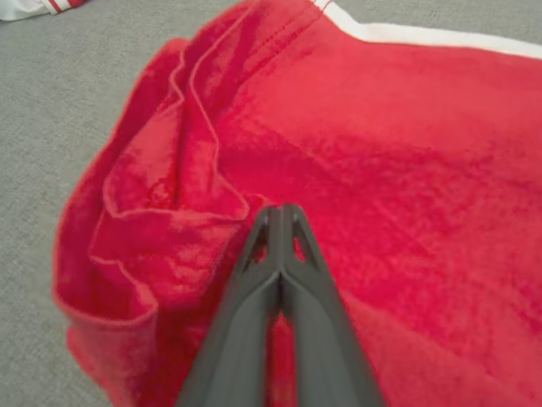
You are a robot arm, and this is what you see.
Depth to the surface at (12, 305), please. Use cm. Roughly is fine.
About 14 centimeters
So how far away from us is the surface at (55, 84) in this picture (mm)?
About 221 millimeters
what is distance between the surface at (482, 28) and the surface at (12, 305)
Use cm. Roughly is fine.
About 27 centimeters
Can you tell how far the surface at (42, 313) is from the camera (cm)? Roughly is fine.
About 14 centimeters
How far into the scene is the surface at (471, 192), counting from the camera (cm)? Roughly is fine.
About 11 centimeters
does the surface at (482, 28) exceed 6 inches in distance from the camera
Yes
